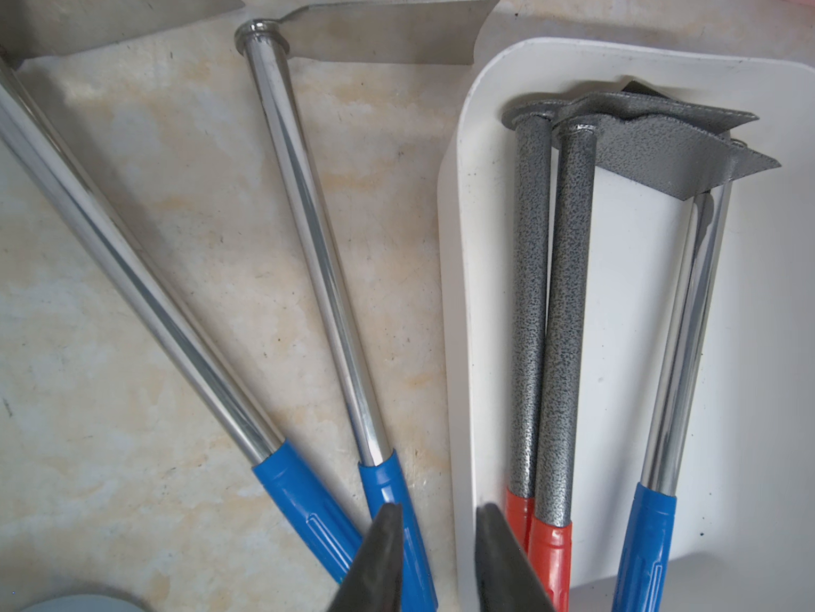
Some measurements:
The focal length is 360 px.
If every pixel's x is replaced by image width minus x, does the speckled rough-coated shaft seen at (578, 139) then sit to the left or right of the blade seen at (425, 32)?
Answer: left
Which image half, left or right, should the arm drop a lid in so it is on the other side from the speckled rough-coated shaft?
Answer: left
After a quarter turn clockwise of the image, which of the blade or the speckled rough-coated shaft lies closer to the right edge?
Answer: the blade
